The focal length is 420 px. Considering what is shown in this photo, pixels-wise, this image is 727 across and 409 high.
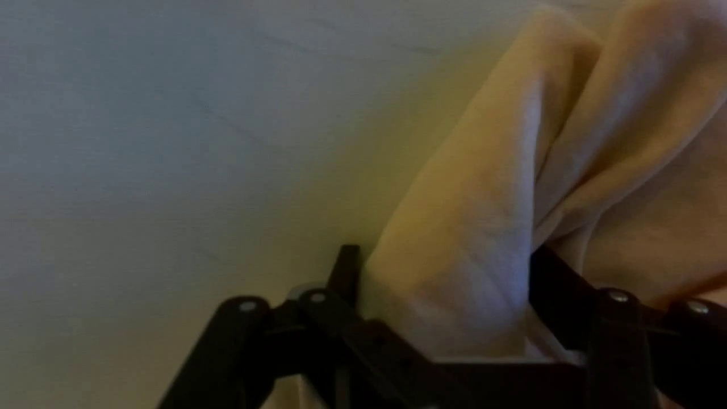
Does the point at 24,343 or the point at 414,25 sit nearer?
the point at 414,25

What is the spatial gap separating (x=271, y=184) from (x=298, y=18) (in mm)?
55

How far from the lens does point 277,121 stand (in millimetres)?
138

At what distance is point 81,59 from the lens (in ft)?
0.414

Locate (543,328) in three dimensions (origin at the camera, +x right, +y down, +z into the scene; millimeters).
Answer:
(59, 41, 140)

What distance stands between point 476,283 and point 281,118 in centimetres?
8.1

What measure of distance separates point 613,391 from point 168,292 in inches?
5.80

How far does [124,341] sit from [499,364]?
5.82 inches

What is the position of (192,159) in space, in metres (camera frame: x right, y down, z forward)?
(-0.059, -0.016, 0.141)

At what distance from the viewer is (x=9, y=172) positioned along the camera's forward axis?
0.138 metres

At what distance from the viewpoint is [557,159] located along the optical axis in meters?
0.128

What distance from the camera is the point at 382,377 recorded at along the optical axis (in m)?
0.083

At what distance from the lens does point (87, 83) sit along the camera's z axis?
5.07 inches

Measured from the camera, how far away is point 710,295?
13.8 centimetres

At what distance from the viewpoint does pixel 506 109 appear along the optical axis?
12.0 centimetres

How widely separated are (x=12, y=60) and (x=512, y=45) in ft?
0.496

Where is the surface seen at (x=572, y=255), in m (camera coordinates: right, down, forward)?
(0.068, 0.016, 0.138)

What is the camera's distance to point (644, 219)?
0.138m

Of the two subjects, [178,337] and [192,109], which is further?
[178,337]

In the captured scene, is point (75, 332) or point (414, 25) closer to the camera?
point (414, 25)

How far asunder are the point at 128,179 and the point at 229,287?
5.3 centimetres
